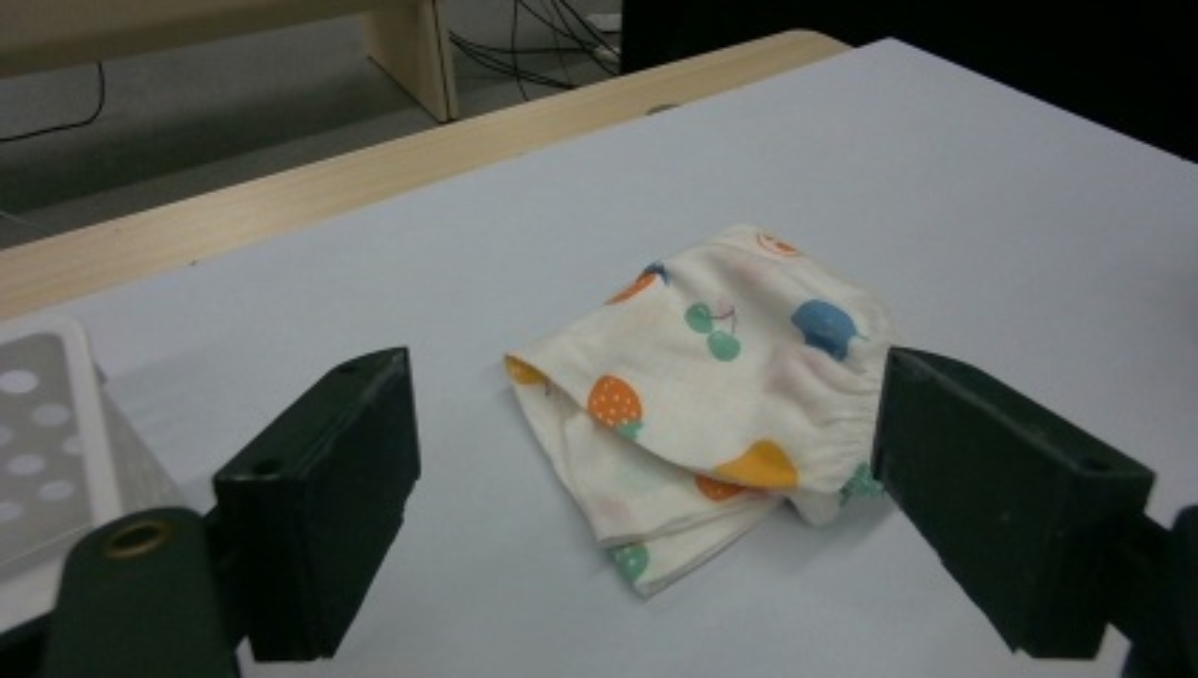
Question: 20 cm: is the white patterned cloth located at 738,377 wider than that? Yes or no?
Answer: No

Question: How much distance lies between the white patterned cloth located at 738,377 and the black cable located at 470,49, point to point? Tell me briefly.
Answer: It's about 205.2 cm.

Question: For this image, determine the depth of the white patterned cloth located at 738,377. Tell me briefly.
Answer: 25.9 cm or so.

